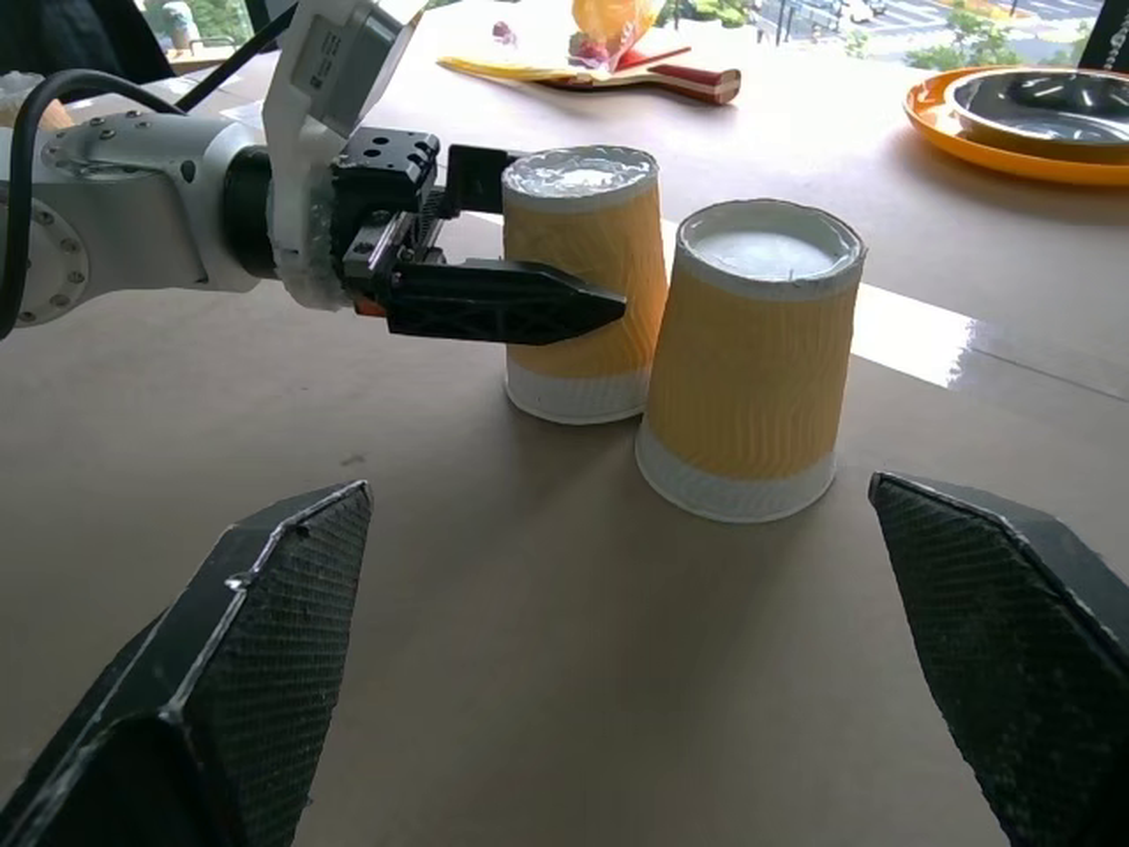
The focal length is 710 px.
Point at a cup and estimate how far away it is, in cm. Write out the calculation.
Pixel: (738, 431)
Endpoints: (722, 521), (786, 203)
Apparent size = √((786 − 722)² + (521 − 203)²) = 324 px
True size ≈ 10.1 cm
Depth = focal length × true size ÷ apparent size = 710 × 10.1 ÷ 324 = 22.1 cm
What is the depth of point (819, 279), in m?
0.192
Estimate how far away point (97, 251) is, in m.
0.239
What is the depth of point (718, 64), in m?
0.573
